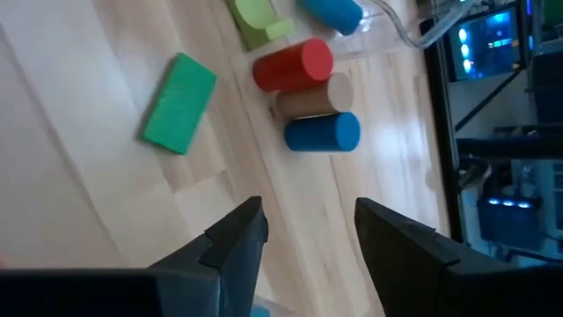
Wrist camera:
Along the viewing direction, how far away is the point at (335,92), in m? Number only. 0.210
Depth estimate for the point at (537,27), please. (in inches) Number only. 88.4
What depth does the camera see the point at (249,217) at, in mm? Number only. 85
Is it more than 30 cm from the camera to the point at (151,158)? No
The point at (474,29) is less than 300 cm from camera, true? Yes
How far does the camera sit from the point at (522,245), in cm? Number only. 294.1
